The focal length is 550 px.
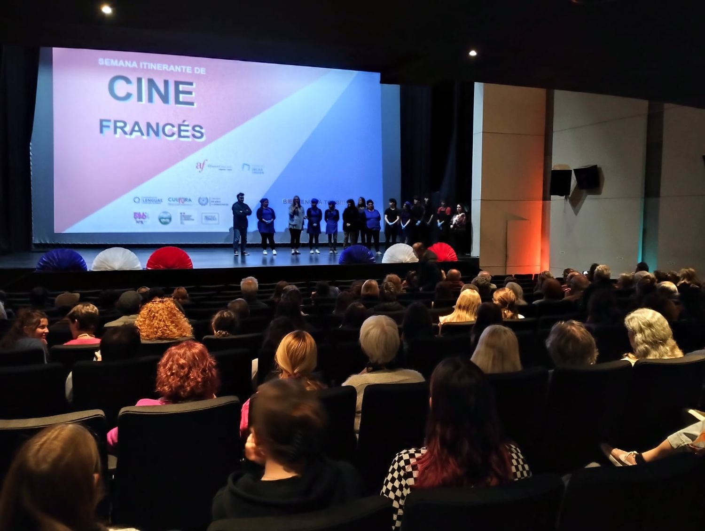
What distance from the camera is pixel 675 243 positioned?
9.17 metres

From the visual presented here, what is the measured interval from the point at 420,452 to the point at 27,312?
292cm

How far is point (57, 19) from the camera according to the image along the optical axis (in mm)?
5715

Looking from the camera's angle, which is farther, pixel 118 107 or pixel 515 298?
pixel 118 107

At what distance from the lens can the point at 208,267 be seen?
855 cm

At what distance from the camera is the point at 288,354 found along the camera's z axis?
2289 mm

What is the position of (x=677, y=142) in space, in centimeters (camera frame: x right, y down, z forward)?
(536, -203, 911)

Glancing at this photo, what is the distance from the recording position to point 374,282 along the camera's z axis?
5.29m

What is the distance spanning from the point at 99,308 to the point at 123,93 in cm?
747

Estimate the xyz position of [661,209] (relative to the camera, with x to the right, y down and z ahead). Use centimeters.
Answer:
(524, -95, 938)

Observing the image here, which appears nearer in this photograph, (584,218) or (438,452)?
(438,452)

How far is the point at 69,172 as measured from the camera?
37.0 ft

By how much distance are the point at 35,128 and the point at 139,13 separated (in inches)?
290

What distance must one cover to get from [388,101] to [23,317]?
449 inches

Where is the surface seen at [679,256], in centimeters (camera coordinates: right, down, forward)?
(537, -15, 909)

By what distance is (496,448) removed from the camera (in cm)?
144

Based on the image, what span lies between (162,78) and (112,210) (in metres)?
2.91

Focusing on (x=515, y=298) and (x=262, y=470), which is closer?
(x=262, y=470)

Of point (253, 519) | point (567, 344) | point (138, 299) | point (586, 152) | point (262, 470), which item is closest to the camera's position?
point (253, 519)

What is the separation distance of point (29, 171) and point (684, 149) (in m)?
12.3

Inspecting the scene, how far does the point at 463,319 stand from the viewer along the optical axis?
13.5 ft

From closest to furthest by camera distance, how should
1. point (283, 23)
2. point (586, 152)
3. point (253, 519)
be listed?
1. point (253, 519)
2. point (283, 23)
3. point (586, 152)

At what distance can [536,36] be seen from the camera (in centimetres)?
555
